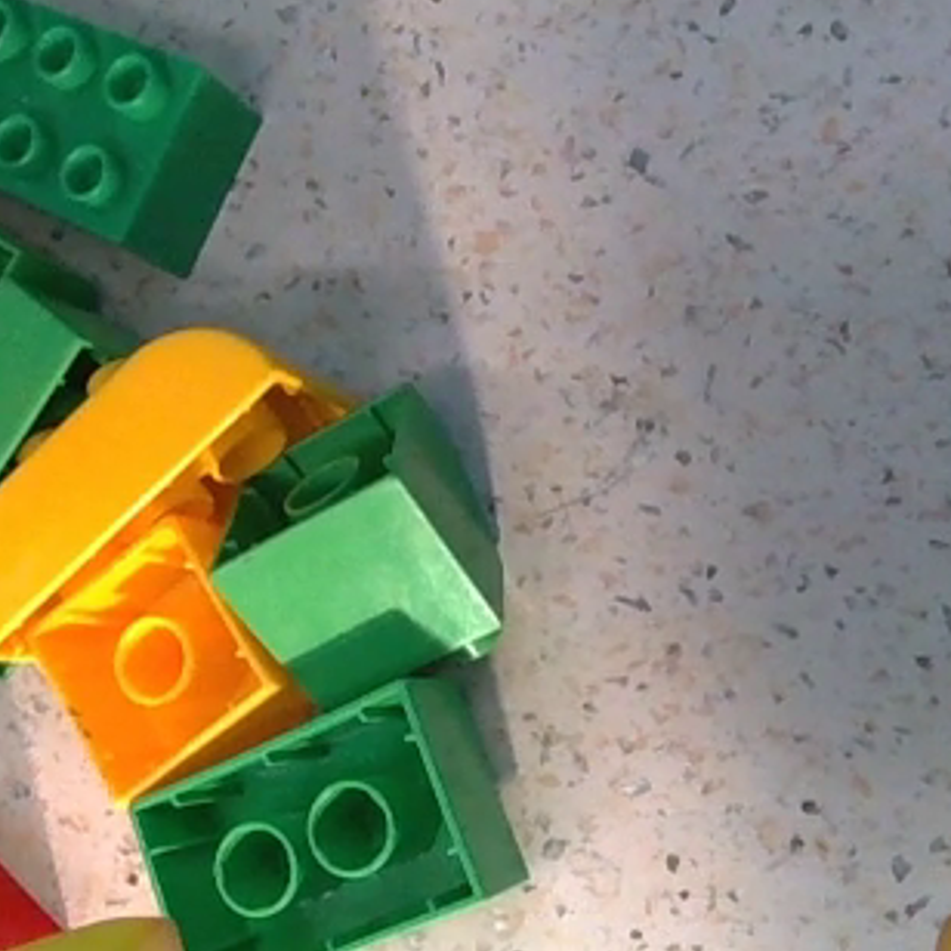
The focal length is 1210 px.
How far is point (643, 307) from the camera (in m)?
0.18
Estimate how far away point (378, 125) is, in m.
0.20
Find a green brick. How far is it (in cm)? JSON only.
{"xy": [29, 100], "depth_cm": 20.2}
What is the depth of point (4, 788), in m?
0.21
